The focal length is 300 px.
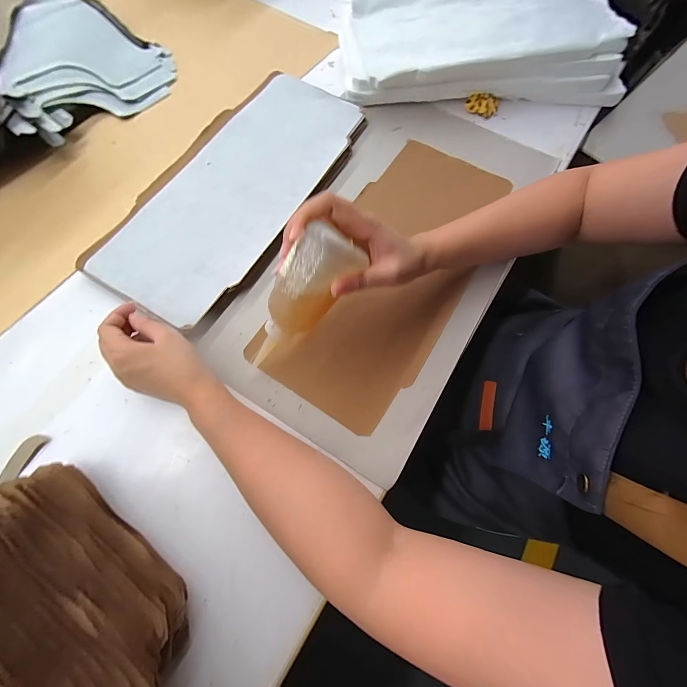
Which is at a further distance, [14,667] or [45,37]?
[45,37]

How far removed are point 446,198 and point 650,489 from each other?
1.440ft

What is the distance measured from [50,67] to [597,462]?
808mm

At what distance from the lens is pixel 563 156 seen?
0.462m

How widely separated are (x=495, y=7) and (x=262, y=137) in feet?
1.413

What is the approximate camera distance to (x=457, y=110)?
0.488 m

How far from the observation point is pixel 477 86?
1.549 feet

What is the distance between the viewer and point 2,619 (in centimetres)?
16.4

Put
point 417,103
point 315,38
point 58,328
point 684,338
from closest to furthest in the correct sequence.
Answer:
point 684,338 → point 58,328 → point 417,103 → point 315,38

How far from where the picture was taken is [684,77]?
0.636m

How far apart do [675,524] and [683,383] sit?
3.37 inches

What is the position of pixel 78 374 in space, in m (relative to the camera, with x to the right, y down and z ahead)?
(-0.299, 0.035, 0.341)

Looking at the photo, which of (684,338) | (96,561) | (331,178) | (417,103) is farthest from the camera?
(417,103)

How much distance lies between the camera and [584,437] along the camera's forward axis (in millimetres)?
226

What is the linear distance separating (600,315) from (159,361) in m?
0.399

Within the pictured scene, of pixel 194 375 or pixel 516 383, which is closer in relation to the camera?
pixel 194 375

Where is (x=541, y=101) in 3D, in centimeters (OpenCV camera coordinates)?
(32.8, -40.1, 50.0)

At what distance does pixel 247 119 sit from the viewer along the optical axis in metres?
0.439

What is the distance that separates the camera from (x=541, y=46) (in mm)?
445

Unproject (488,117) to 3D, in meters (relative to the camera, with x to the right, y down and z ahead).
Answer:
(0.234, -0.365, 0.488)

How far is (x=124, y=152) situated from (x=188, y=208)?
17.9cm

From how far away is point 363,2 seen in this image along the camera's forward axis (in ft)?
1.482

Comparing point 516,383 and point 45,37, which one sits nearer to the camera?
point 516,383
